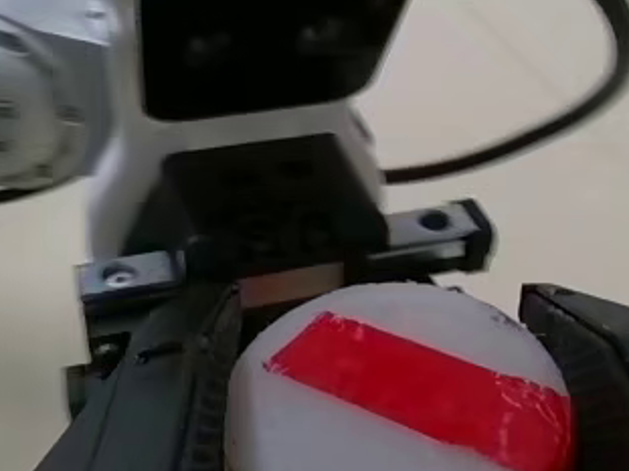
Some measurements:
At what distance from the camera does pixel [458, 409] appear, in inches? It's 3.2 inches away.
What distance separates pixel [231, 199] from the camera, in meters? Estimated at 0.143 meters.
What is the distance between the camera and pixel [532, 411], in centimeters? 8.0 centimeters or so.
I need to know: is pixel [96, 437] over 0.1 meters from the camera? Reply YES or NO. NO
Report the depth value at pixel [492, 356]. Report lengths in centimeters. Roughly 8.6 centimeters.
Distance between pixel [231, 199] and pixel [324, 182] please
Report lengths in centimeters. ~1.8 centimeters
